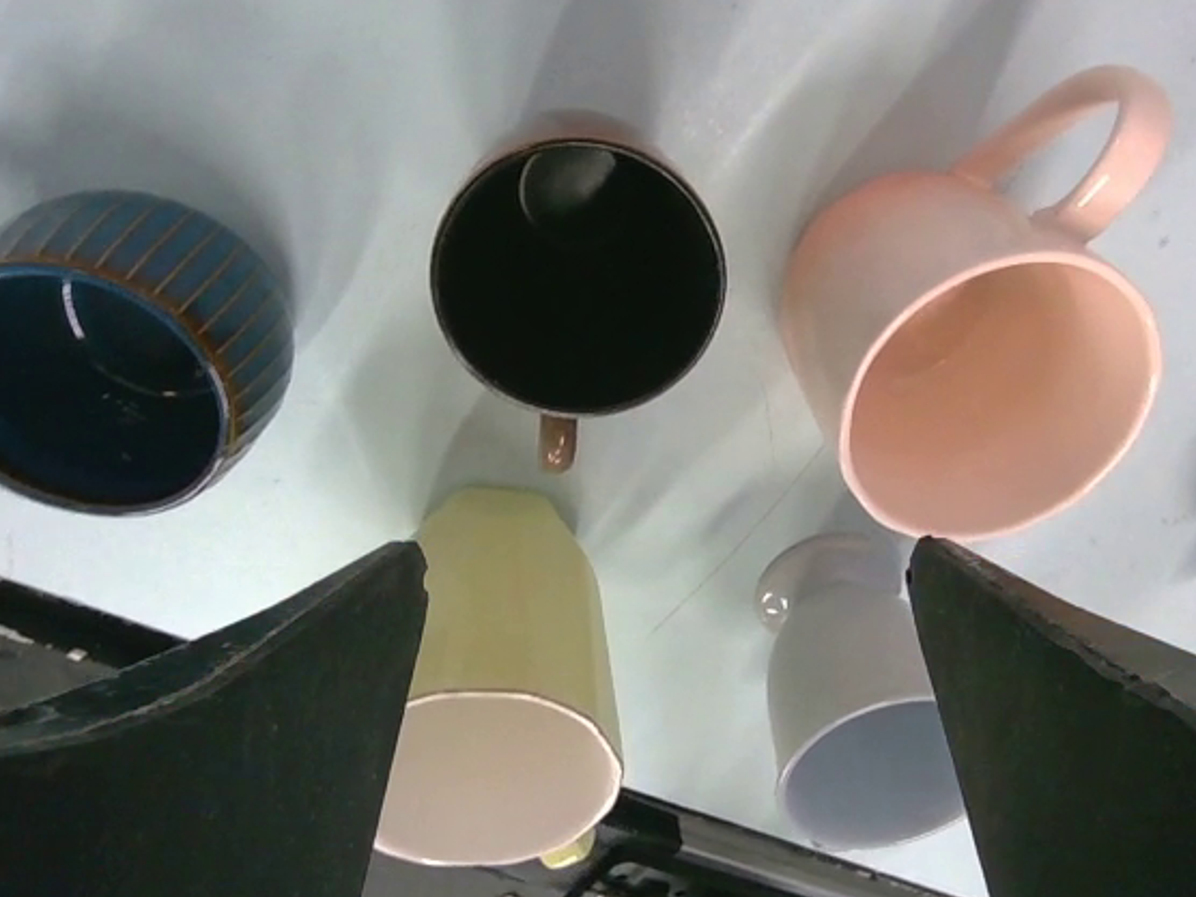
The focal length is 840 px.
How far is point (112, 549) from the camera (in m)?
0.317
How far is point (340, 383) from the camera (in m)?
0.290
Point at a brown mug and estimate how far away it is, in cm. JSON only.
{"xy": [579, 257], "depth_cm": 26.7}
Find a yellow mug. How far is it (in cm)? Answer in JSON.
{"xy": [506, 769], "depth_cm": 24.9}
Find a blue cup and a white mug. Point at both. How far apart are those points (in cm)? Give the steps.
Blue cup: at (134, 332), depth ≈ 26.3 cm
White mug: at (865, 769), depth ≈ 32.3 cm
Difference in the image plane ≈ 29.2 cm
Depth difference = 32.3 − 26.3 = 6.0 cm
Total distance = √(difference in the image plane² + depth difference²) = √(29.2² + 6.0²) = 29.8 cm
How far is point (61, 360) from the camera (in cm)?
25.1
